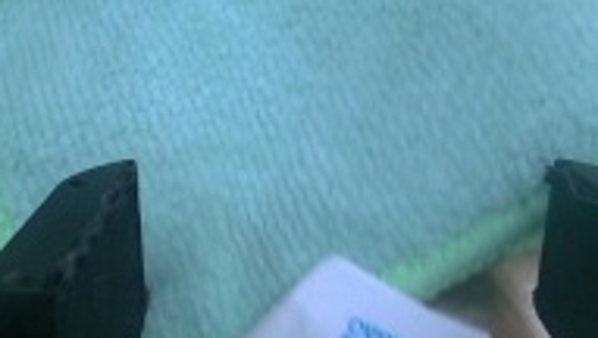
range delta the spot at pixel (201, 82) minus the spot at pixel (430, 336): 1.0 inches.
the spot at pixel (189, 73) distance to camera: 4.7 inches.
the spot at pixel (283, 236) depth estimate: 3.9 inches.
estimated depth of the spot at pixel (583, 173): 3.5 inches.
